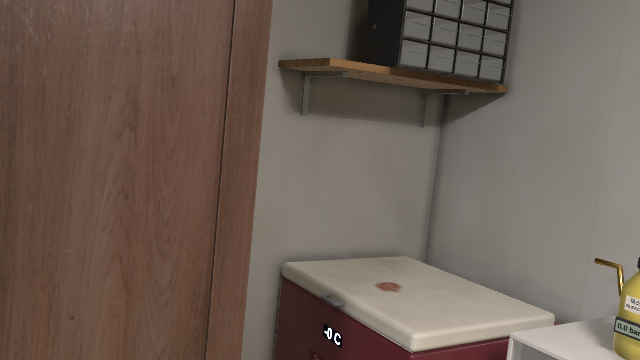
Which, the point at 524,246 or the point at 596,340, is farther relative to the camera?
the point at 524,246

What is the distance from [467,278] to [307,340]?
1.988ft

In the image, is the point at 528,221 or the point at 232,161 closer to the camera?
the point at 232,161

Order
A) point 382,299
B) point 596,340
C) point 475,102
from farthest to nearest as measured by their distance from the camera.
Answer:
point 475,102 > point 382,299 > point 596,340

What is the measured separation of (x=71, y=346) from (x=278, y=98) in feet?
3.14

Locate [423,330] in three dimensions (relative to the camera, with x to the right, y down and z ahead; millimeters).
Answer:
(226, 328, 1300)

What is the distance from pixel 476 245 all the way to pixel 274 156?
28.04 inches

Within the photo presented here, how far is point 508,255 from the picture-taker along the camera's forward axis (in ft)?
5.90

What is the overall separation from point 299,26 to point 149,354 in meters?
1.04

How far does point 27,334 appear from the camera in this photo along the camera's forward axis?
35.78 inches

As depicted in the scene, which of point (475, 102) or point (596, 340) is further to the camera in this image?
point (475, 102)

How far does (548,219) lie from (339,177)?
624 mm

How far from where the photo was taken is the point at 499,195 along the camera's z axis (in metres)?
1.83

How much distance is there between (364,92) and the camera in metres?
1.87

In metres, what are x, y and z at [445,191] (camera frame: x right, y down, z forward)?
(0.428, 0.039, 2.031)

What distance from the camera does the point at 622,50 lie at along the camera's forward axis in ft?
4.96

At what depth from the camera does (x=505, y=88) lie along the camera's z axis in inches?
71.12

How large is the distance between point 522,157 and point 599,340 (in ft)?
2.04

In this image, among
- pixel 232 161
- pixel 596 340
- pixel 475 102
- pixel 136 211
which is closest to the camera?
pixel 136 211

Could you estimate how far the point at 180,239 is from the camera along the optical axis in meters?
1.02

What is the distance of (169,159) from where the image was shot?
0.99 m

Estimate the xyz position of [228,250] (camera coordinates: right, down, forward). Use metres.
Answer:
(-0.162, 0.125, 1.057)

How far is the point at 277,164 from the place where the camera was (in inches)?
68.71
